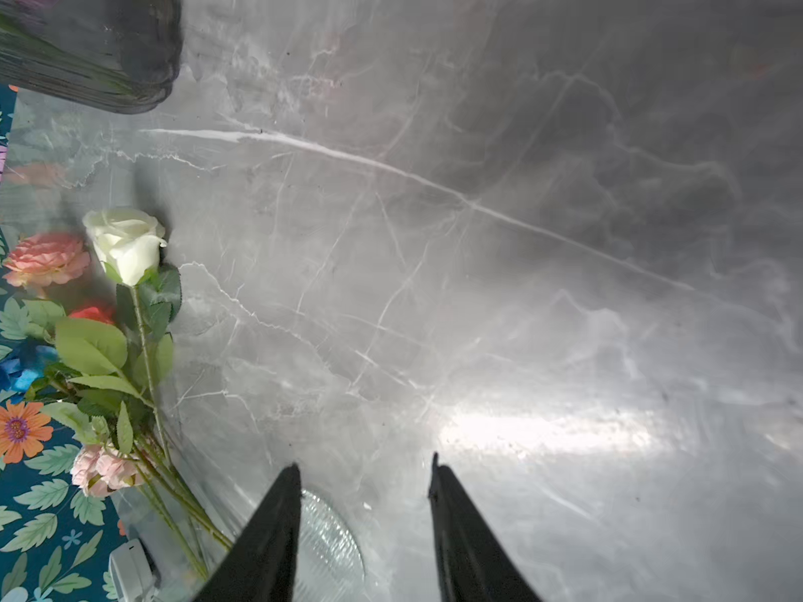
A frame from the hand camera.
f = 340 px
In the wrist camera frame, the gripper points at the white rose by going up.
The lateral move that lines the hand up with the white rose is 17.5 cm to the left.
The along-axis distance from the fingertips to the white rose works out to 18.3 cm.
